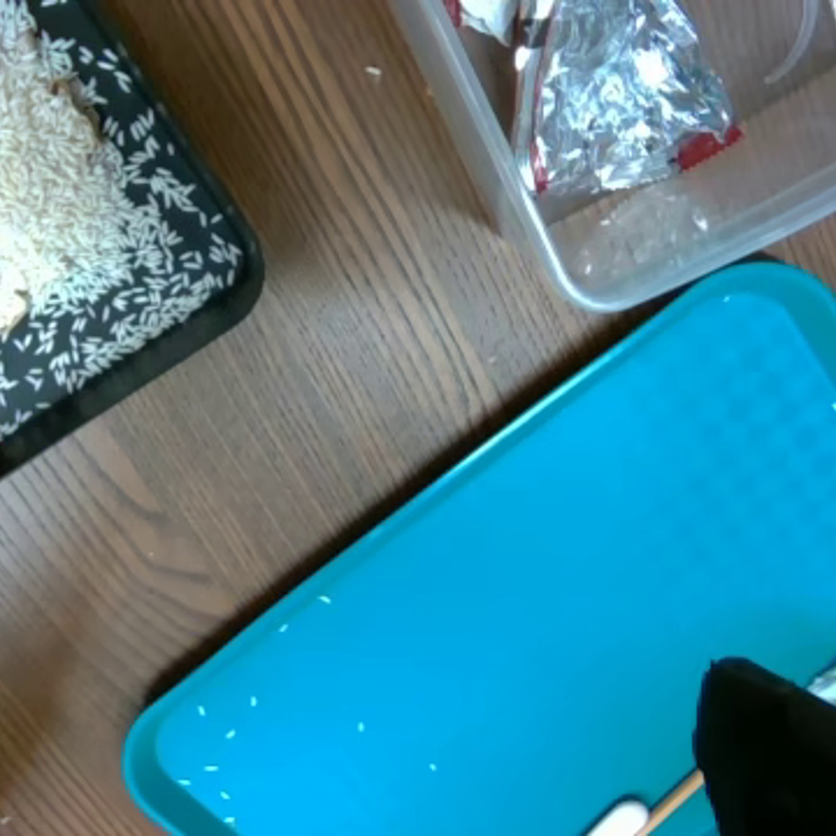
In the frame, is the foil wrapper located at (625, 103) right or left of the jaws?
[A] left
[B] right
[B] right
Horizontally in the photo, is the path from the foil wrapper to the rice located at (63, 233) to the right or to the left?
[A] left
[B] right
[A] left
As seen in the frame, should the rice be carried up or down to reach the foil wrapper?
[A] down
[B] up
[B] up
